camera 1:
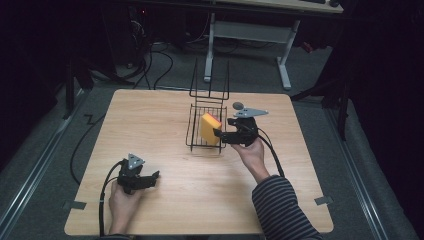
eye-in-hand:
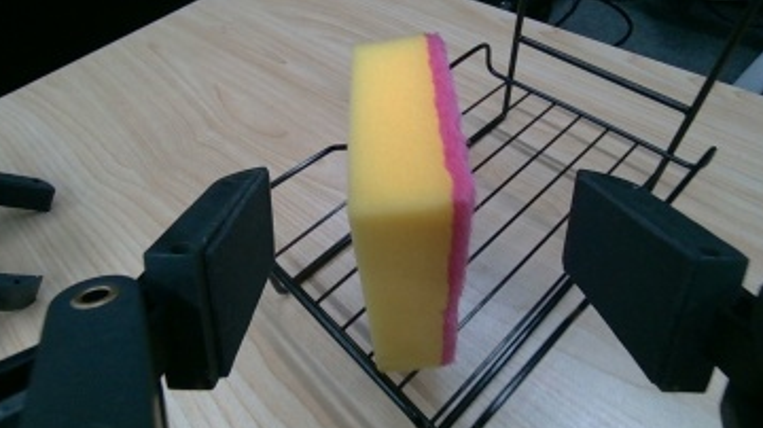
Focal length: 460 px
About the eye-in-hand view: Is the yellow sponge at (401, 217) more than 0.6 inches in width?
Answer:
yes
